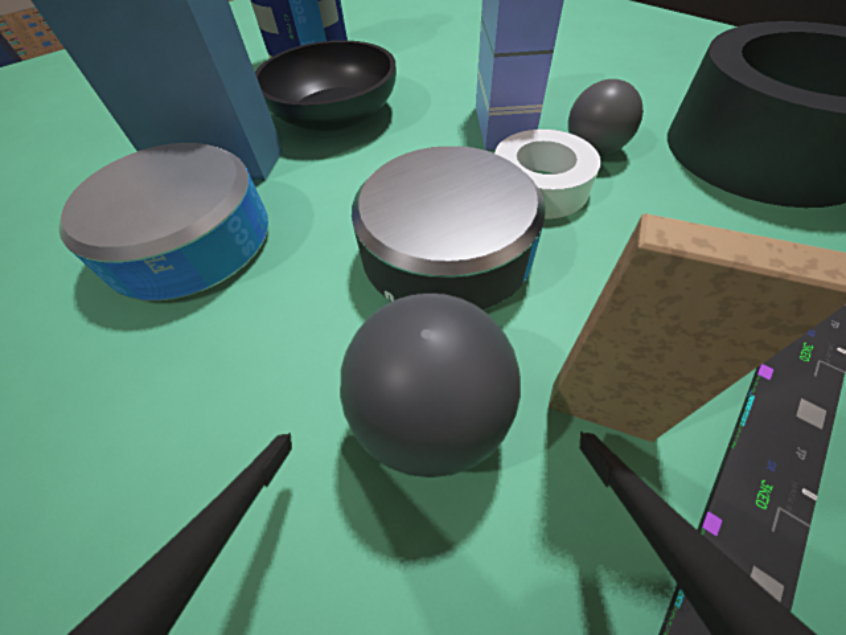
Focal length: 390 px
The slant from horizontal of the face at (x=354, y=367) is 48°.
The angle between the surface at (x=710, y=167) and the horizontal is 90°.
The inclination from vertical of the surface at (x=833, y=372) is 90°.
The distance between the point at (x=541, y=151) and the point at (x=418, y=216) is 108 mm.
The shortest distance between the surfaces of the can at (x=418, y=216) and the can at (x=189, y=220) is 53 mm.
